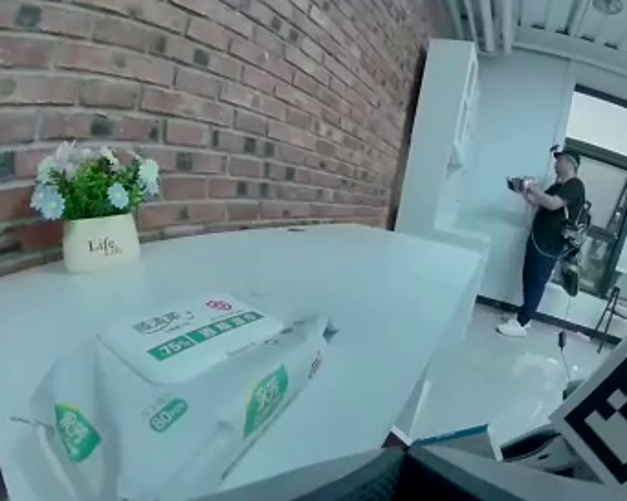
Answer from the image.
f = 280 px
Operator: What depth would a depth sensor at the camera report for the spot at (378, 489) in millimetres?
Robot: 67
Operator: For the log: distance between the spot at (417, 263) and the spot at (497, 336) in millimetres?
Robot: 1703
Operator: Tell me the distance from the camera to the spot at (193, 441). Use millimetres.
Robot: 88
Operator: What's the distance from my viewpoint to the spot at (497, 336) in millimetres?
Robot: 1738
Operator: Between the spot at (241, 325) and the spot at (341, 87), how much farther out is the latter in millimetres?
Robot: 862
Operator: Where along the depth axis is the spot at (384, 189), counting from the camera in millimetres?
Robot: 1545
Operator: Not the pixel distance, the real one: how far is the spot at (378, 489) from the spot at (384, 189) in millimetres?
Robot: 1580
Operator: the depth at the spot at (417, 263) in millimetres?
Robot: 637
